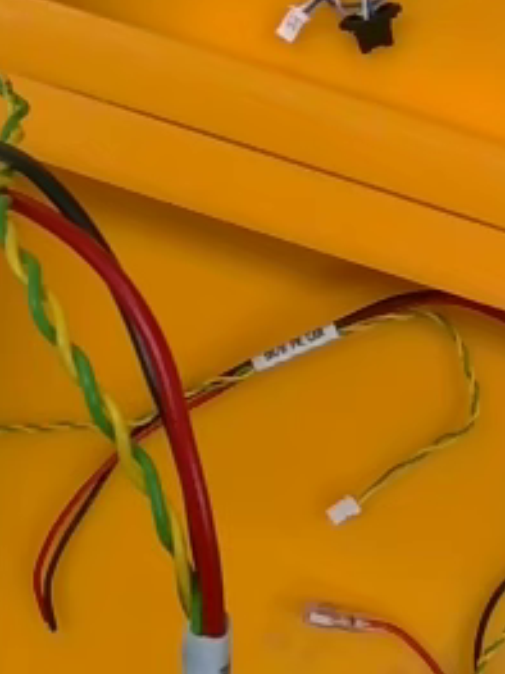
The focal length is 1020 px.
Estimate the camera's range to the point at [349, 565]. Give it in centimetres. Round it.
The camera is 28 cm from the point at [349, 565].
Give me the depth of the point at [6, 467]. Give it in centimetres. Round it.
Around 28 cm.
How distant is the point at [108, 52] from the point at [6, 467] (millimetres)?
Roughly 132 mm in a straight line.
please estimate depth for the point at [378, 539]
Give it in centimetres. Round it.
Roughly 28 cm.
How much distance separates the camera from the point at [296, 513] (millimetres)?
The depth is 282 mm.
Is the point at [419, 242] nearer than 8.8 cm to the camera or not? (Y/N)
N
